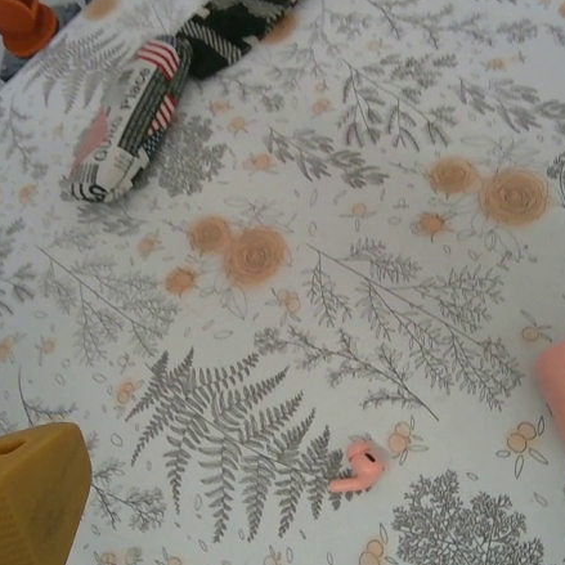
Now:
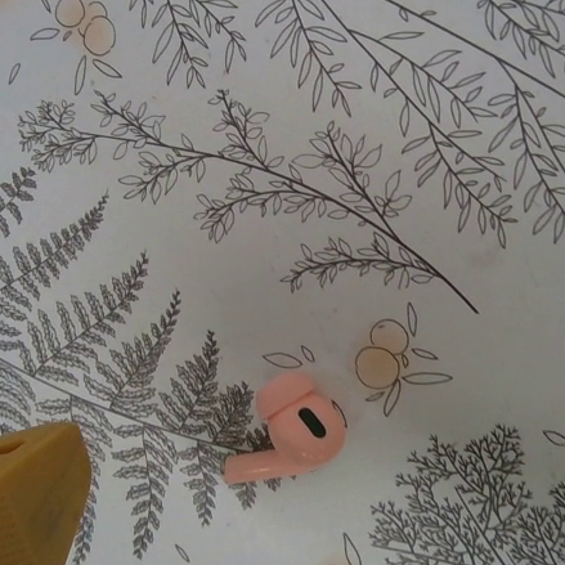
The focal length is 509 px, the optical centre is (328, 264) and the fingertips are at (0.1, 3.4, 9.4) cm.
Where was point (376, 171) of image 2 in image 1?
[399, 362]
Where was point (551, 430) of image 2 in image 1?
[470, 472]
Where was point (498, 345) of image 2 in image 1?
[447, 434]
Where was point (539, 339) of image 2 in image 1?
[463, 432]
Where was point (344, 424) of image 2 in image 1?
[382, 467]
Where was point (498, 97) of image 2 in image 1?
[446, 337]
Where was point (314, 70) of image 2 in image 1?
[377, 323]
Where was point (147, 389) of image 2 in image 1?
[295, 451]
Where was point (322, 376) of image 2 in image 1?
[374, 446]
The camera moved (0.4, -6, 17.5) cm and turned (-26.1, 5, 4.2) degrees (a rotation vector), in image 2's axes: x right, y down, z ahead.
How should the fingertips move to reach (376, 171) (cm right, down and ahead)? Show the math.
Match in image 1: (399, 362)
Lens distortion: small
Without the rotation = (399, 362) rotated by (26.1, -5, -4.2) degrees = (353, 122)
Parallax in y = 122 - 171 = -49 px
Pixels from centre = 122 - 264 = -142 px
Depth = (focal length × move down - pixels from centre × move ahead) / parallax = (509 × (-6) - (-142) × 17.5) / (-49) = (-3054 - (-2485)) / (-49) = -569 / (-49) = 11.6 cm
Right of the camera = (x - centre x) × depth / focal length = (376 - 328) × 11.6 / 509 = 1.1 cm
Down from the camera = (y - centre y) × depth / focal length = (171 - 264) × 11.6 / 509 = -2.1 cm
Offset = (right, down, depth) - fingertips = (1.1, -2.1, 11.6) - (0.1, 3.4, 9.4) = (1.0, -5.5, 2.2) cm
If I closed now, would that point be between the fingertips? no
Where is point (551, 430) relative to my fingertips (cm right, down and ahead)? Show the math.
Match in image 1: (470, 472)
Lens distortion: small
Without the rotation = (470, 472) rotated by (26.1, -5, -4.2) degrees = (420, 220)
Parallax in y = 220 - 430 = -210 px
Pixels from centre = 220 - 264 = -44 px
Depth = (focal length × move down - pixels from centre × move ahead) / parallax = (509 × (-6) - (-44) × 17.5) / (-210) = (-3054 - (-770)) / (-210) = -2284 / (-210) = 10.9 cm
Right of the camera = (x - centre x) × depth / focal length = (551 - 328) × 10.9 / 509 = 4.8 cm
Down from the camera = (y - centre y) × depth / focal length = (430 - 264) × 10.9 / 509 = 3.6 cm
Offset = (right, down, depth) - fingertips = (4.8, 3.6, 10.9) - (0.1, 3.4, 9.4) = (4.7, 0.2, 1.5) cm
If I closed now, would that point be between the fingertips? maybe
